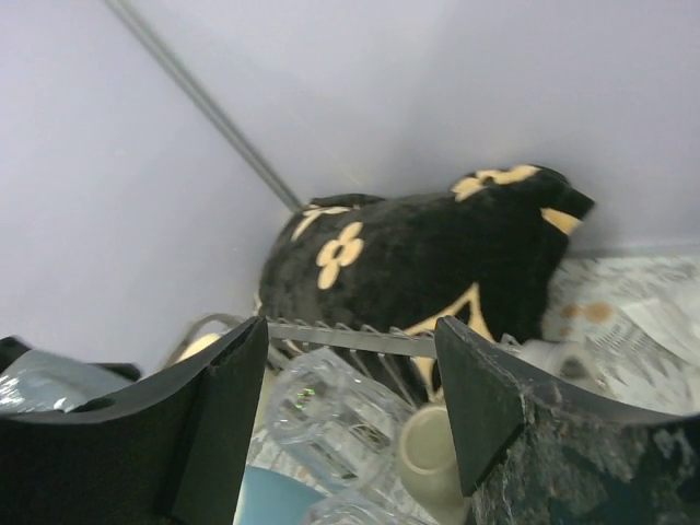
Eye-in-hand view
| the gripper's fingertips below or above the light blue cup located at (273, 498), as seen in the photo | Above. |
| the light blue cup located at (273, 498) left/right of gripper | Left. |
